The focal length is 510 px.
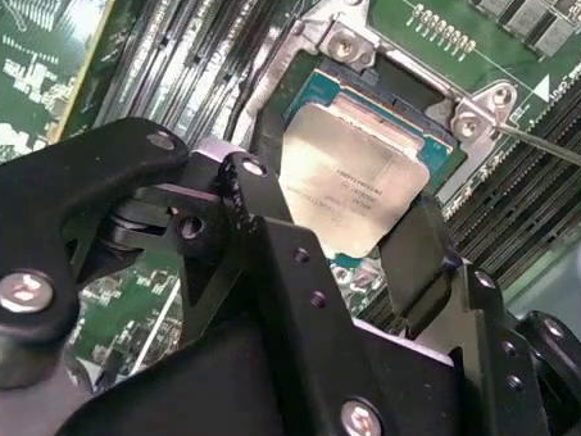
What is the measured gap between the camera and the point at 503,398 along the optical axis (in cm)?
8.2

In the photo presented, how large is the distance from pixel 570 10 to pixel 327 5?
0.07 metres

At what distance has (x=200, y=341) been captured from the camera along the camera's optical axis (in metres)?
0.08

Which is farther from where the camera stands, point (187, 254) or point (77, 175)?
point (187, 254)

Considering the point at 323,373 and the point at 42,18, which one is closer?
the point at 323,373

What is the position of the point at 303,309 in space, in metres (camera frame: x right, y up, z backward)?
(0.002, -0.014, -0.077)

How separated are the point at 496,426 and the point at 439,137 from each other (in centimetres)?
10.1

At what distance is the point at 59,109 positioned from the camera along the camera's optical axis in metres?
0.16

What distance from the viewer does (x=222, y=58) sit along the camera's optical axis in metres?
0.15

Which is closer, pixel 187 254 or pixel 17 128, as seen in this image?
pixel 187 254

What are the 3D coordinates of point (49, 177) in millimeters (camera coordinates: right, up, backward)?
(-39, 7, -84)

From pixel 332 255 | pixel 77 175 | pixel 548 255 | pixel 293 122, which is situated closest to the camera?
pixel 77 175

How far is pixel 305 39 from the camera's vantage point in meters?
0.15

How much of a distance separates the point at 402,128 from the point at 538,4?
49 mm

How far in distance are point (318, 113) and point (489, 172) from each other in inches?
2.73

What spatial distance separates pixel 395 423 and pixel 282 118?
0.331ft

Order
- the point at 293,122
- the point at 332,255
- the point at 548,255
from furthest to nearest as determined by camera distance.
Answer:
the point at 548,255 > the point at 332,255 > the point at 293,122

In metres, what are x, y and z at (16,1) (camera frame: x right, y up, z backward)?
(-0.080, 0.063, -0.147)

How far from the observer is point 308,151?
144 millimetres

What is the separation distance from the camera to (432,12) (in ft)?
0.47

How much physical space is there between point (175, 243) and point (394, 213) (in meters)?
0.07

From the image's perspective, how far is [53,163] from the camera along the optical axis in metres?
0.09

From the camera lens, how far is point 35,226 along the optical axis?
0.241 ft
